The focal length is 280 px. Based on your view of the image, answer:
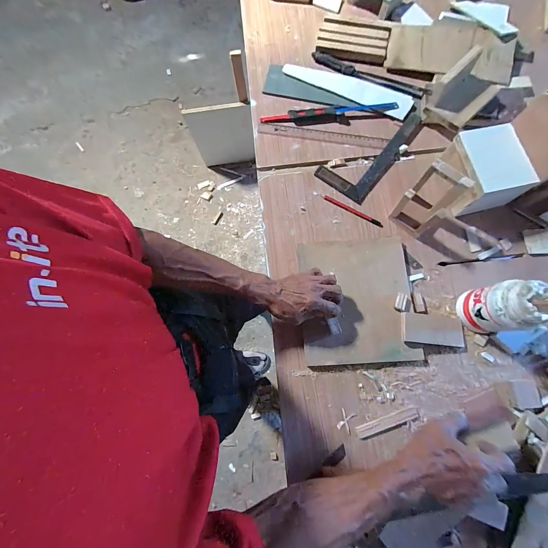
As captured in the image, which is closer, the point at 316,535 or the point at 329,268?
the point at 316,535

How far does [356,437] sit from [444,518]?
173 millimetres

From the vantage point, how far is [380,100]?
24.67 inches

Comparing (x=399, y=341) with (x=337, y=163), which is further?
(x=337, y=163)

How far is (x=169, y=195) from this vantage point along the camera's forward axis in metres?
1.474

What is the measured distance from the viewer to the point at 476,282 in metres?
0.537

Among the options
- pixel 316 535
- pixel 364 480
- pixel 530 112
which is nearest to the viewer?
pixel 316 535

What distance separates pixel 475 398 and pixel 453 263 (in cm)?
24.9

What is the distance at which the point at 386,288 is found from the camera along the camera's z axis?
51.9 centimetres

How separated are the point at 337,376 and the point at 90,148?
6.116ft

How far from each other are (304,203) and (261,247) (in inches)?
30.52

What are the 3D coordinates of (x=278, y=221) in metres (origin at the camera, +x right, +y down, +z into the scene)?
(0.009, -0.110, 0.580)

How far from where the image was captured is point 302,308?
1.457 ft

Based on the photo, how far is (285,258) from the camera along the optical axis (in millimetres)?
566

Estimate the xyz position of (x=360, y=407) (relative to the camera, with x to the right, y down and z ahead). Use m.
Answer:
(0.153, 0.236, 0.488)

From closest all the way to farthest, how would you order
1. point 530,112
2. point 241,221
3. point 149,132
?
1. point 530,112
2. point 241,221
3. point 149,132

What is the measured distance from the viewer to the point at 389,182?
1.923 ft

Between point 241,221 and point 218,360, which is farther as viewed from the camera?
point 241,221

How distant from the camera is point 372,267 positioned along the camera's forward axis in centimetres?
53.4

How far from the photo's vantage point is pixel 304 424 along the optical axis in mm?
483

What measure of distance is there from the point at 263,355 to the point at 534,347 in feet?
3.022

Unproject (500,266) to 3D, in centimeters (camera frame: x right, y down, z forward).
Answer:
(44.6, -1.5, 54.2)

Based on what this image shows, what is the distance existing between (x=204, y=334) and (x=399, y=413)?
14.35 inches
